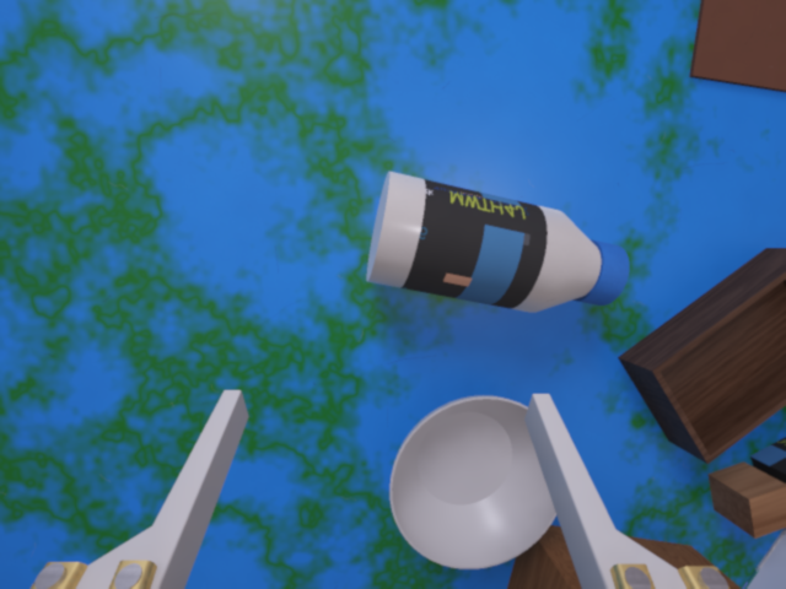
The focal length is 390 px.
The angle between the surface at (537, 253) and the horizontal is 3 deg.
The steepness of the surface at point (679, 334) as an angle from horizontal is 90 deg.
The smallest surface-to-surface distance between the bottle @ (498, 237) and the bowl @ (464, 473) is 42 mm.
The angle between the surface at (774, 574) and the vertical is 0 deg.
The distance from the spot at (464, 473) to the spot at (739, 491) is 158 mm.
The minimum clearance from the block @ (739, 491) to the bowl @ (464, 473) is 113 mm.
